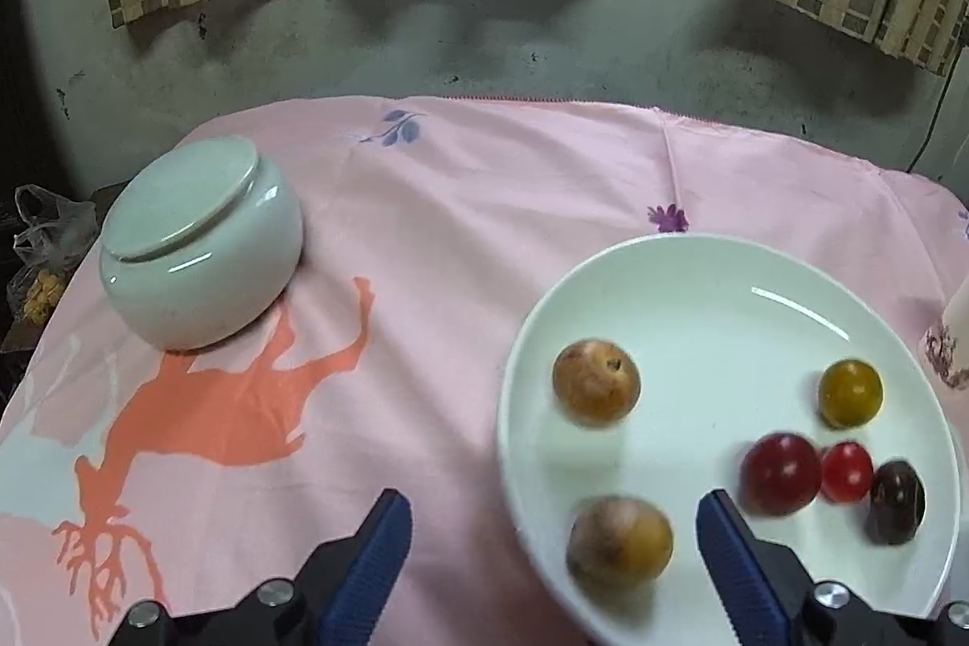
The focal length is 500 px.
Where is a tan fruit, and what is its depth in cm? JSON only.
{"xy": [621, 539], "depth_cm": 17.5}
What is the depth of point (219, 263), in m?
0.209
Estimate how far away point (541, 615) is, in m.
0.187
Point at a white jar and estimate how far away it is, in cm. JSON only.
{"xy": [201, 242], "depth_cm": 19.9}
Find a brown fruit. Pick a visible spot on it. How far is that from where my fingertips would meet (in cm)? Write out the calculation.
Where the fingertips would meet: pixel (551, 496), depth ≈ 13.1 cm
Brown fruit: pixel (594, 376), depth ≈ 21.4 cm
Forward = object depth - fingertip depth = 21.4 - 13.1 = 8.3 cm
Right of the fingertips ≈ 1.8 cm
Down from the fingertips ≈ -3.1 cm
Total distance = √(forward² + right² + down²) = √(8.3² + 1.8² + (-3.1)²) = 9.0 cm
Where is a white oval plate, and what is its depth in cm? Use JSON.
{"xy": [733, 329], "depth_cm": 27.6}
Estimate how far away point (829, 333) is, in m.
0.277
